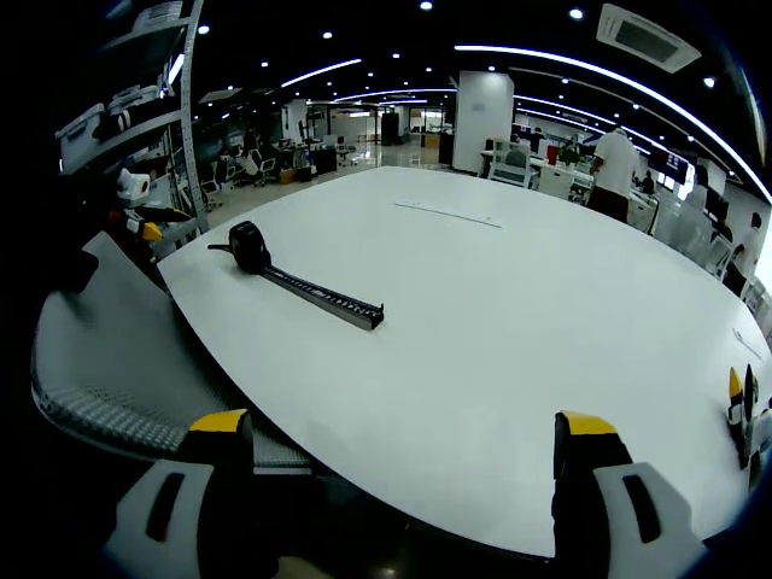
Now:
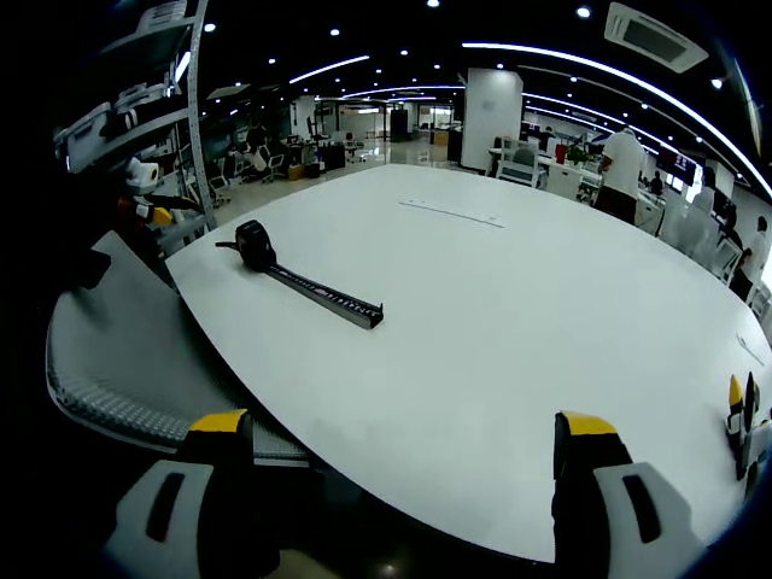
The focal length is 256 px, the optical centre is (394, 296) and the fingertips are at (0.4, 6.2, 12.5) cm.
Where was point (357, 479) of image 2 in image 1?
[363, 485]
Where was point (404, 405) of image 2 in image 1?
[408, 407]
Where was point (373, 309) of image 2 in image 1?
[373, 309]
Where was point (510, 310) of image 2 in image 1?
[511, 309]
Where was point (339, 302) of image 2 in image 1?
[337, 303]
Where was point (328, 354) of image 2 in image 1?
[327, 356]
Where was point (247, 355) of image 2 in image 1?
[243, 359]
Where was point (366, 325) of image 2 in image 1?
[365, 326]
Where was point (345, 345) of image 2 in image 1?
[343, 347]
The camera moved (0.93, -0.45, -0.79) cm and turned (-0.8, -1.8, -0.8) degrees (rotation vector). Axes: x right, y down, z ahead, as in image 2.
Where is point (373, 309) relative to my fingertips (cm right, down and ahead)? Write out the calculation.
Same point in image 1: (373, 309)
Lens distortion: small
With the camera's turn undone = (373, 309) rotated by (0.8, 1.8, 0.8) degrees = (381, 305)
Parallax in x = 381 - 373 = 8 px, too small to triangulate
Depth by eye: about 32.1 cm
Right of the camera = (x - centre x) * depth / focal length = (373 - 394) * 32.1 / 256 = -2.6 cm
Down from the camera = (y - centre y) * depth / focal length = (309 - 296) * 32.1 / 256 = 1.6 cm
Offset = (right, down, depth) - fingertips = (-2.6, 1.6, 32.1) - (0.4, 6.2, 12.5) = (-3.0, -4.6, 19.6) cm
Between the fingers? no
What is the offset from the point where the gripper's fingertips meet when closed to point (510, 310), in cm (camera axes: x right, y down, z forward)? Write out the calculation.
Same point in image 1: (511, 309)
Lens distortion: too large to triangulate
Depth by eye: about 33.7 cm
Right of the camera: about 16.5 cm
Down from the camera: about 2.0 cm
Offset = (right, down, depth) - fingertips = (16.5, 2.0, 33.7) - (0.4, 6.2, 12.5) = (16.1, -4.2, 21.2) cm
Between the fingers? no
